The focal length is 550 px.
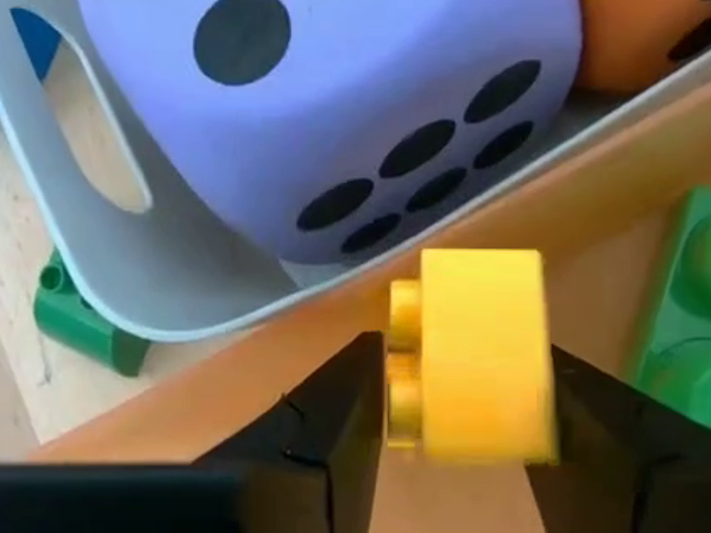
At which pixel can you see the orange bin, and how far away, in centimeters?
(642, 171), 11.1 centimeters

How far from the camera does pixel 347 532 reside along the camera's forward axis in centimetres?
7.0

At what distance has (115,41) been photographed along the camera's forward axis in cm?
9.7

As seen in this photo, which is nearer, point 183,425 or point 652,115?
point 652,115

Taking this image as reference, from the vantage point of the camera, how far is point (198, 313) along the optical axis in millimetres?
101

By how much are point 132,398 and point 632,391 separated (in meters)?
0.155

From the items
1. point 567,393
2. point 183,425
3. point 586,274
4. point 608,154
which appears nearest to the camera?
point 567,393

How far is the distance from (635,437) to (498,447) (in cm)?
1.9

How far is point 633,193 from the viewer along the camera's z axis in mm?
122

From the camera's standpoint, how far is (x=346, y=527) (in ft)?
0.224

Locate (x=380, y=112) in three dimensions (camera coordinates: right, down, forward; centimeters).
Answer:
(0.4, -2.4, 8.6)

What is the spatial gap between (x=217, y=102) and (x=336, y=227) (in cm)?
3.6

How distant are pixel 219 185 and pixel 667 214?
115mm

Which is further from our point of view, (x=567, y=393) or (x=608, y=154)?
(x=608, y=154)

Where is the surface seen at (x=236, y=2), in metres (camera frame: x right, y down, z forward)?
(-0.019, -0.043, 0.090)

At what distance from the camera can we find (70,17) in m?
0.134

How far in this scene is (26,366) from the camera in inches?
7.76

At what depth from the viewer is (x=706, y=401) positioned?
103 mm

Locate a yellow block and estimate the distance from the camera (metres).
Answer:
[476, 354], 0.077 metres
